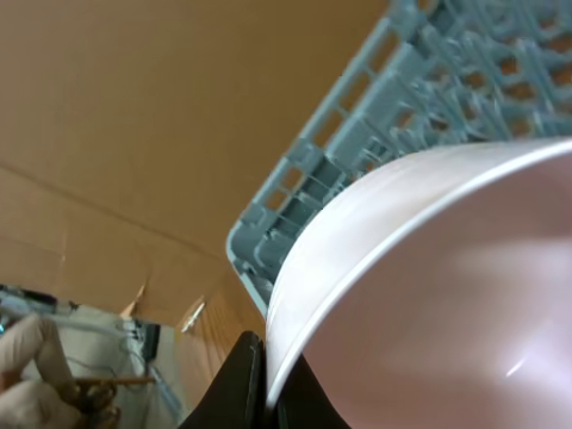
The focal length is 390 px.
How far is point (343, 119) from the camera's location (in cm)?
46.5

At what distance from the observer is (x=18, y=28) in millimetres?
359

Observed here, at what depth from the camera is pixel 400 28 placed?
1.436ft

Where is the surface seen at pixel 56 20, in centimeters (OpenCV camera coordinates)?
(-22.8, -19.2, 37.0)

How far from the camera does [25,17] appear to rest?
1.173 feet

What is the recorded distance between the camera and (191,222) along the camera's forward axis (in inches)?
21.47

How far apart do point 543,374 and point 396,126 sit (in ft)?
1.146

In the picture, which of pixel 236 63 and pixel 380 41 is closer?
pixel 380 41

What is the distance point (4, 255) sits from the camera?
1.459ft

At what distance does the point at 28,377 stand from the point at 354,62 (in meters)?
1.782

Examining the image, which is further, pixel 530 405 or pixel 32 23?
pixel 32 23

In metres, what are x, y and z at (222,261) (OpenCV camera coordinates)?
(-0.100, 0.074, 0.602)

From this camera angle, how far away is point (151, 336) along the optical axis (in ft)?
7.679

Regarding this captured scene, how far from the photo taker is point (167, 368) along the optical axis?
2.129 metres

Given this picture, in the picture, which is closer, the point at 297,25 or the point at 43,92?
the point at 43,92

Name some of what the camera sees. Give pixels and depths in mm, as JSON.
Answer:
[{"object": "pinkish-white saucer", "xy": [480, 298], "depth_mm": 149}, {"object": "rack", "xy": [457, 72], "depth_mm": 429}]

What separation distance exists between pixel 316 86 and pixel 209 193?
0.684 ft

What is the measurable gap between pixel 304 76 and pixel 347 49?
0.232 feet
